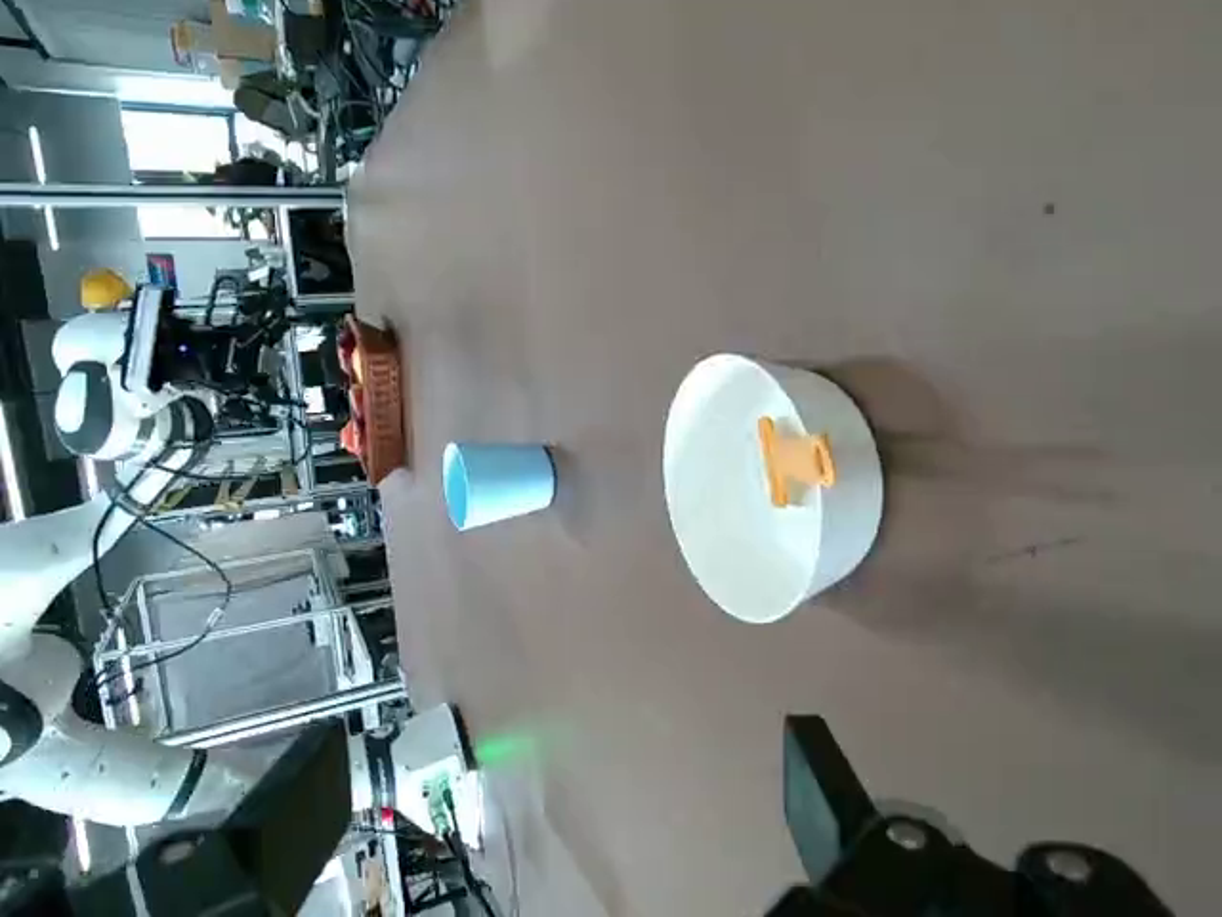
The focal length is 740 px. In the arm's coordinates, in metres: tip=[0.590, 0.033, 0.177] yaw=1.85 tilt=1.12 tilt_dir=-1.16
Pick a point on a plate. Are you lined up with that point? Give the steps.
Plate: pixel (768, 488)
Where the gripper would land if lowered vertically: (1101, 571)
Offset right in the picture ≈ -0.145 m
Offset up in the picture ≈ -0.005 m (measured parallel to the ground, though from here the point appears above the landing spot)
Picture right, in the arm's axes = (cos(yaw), sin(yaw)) = (cos(1.85), sin(1.85)) = (-0.276, 0.961)
Picture up, in the arm's axes = (-sin(yaw), cos(yaw)) = (-0.961, -0.276)
Move = offset right × picture right + offset up × picture up = -0.145 × (-0.276, 0.961) + (-0.005) × (-0.961, -0.276) = (0.045, -0.138) m
Goal = tip + move = (0.590, 0.033) + (0.045, -0.138) = (0.635, -0.105) m
Length of the move = √(0.045² + (-0.138)²) = 0.145 m
Lined up (within 0.02 m)? 0.145 ≥ 0.02, so no
